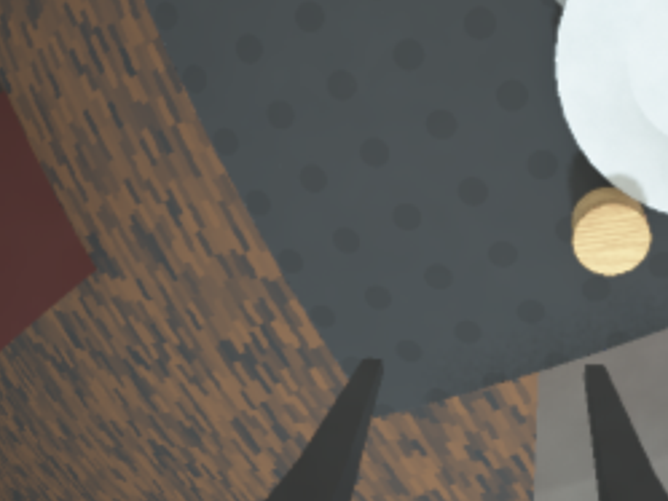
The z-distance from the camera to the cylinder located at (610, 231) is 36 centimeters.
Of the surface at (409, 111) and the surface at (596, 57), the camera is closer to the surface at (596, 57).
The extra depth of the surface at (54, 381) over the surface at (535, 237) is 134 centimeters.
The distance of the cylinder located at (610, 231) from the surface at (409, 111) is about 14 centimeters.
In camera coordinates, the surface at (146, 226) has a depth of 140 centimeters.
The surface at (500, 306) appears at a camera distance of 44 centimeters.
